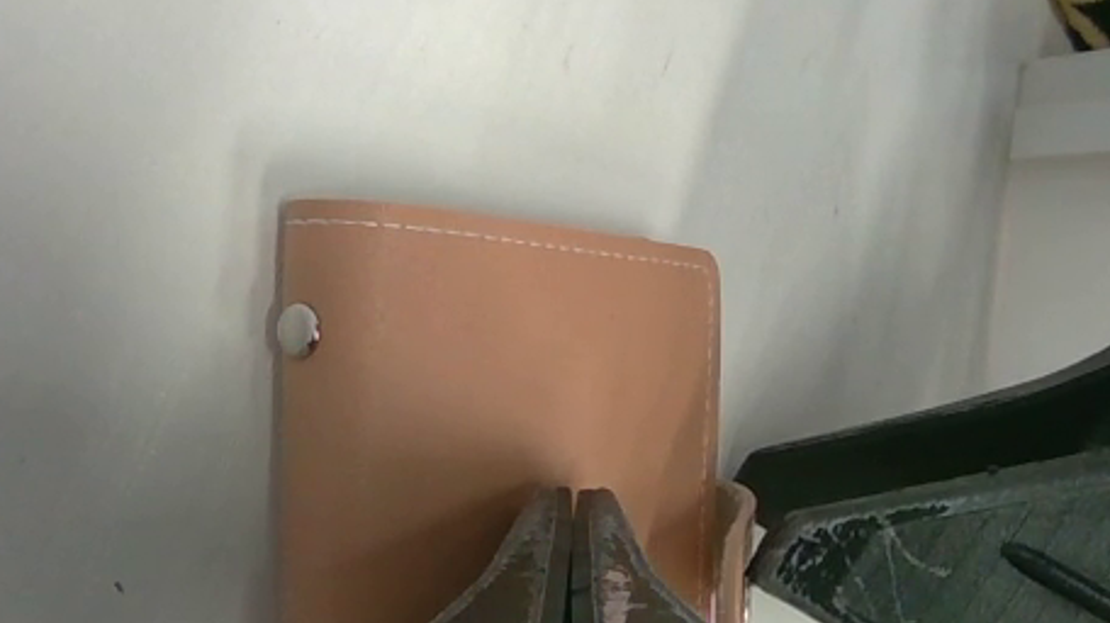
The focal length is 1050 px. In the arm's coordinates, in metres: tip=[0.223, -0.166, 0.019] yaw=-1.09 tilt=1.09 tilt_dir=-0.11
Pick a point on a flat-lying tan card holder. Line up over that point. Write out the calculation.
Flat-lying tan card holder: pixel (507, 373)
Where the gripper would land: (487, 500)
Offset right in the image ~ -0.006 m
Offset up in the image ~ 0.020 m
Image right, in the arm's axes = (cos(yaw), sin(yaw)) = (cos(-1.09), sin(-1.09)) = (0.462, -0.887)
Image up, in the arm's axes = (-sin(yaw), cos(yaw)) = (0.887, 0.462)
Move = offset right * image right + offset up * image up = -0.006 * (0.462, -0.887) + 0.020 * (0.887, 0.462) = (0.015, 0.015) m
Goal = tip + move = (0.223, -0.166) + (0.015, 0.015) = (0.238, -0.151) m
Length of the move = sqrt(0.015**2 + 0.015**2) = 0.021 m
Lined up already (within 0.02 m)? 0.021 >= 0.02, so no
